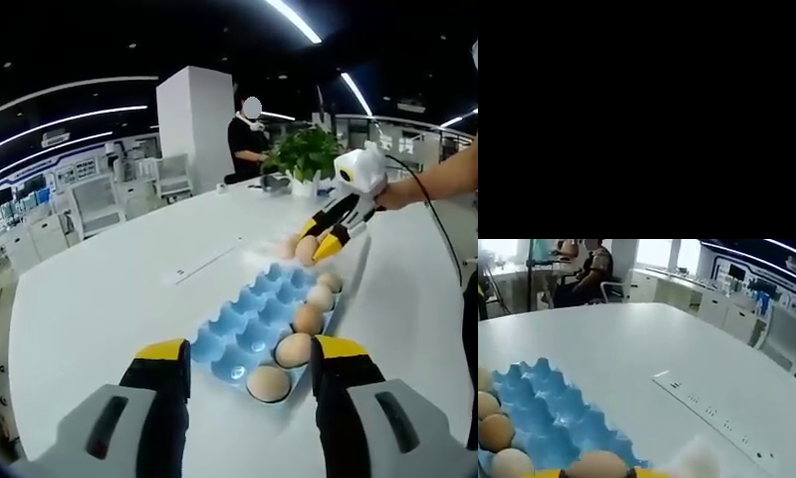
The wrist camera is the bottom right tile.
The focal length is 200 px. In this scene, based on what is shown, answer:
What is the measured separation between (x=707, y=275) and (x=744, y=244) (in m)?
1.937

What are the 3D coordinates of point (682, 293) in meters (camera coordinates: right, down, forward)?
(0.861, -1.180, 3.451)

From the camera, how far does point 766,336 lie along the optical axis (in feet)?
5.058

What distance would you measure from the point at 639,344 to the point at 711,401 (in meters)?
0.226

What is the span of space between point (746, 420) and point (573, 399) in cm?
30.6

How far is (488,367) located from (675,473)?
0.340m

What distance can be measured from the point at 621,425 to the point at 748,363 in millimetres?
503

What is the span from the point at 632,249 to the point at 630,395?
4.478 metres

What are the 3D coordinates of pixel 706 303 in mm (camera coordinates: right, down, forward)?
(930, -718, 2456)

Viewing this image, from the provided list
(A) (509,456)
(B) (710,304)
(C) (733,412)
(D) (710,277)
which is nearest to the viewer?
(A) (509,456)

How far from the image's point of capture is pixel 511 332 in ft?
1.374

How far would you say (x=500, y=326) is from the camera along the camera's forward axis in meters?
0.437

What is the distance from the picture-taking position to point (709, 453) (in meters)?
0.204

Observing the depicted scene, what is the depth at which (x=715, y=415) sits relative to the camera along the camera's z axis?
315mm

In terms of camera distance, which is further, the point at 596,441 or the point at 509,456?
the point at 596,441

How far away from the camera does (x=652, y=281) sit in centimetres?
294.5

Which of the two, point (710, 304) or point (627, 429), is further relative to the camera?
point (710, 304)

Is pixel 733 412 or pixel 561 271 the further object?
pixel 561 271

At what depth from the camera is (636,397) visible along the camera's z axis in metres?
0.314

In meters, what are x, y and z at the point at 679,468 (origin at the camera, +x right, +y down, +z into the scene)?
(0.048, 0.108, 0.178)

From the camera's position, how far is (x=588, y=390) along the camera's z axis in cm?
30.0

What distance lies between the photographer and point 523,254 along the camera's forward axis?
324.6 cm

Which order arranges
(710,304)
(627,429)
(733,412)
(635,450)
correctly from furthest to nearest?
(710,304) → (733,412) → (627,429) → (635,450)
